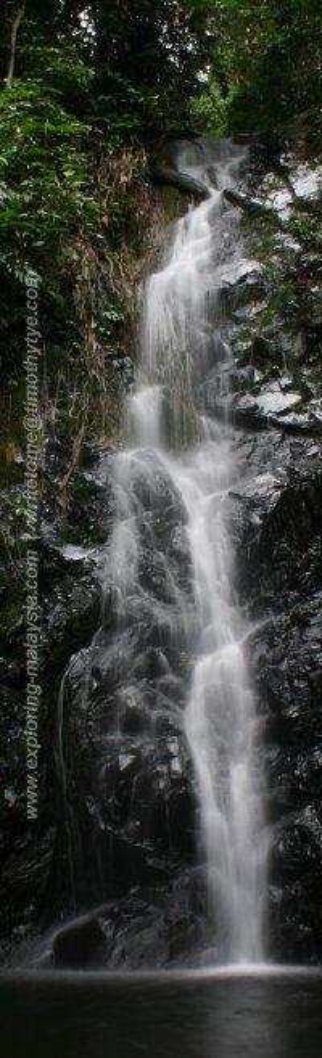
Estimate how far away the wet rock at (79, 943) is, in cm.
467.6
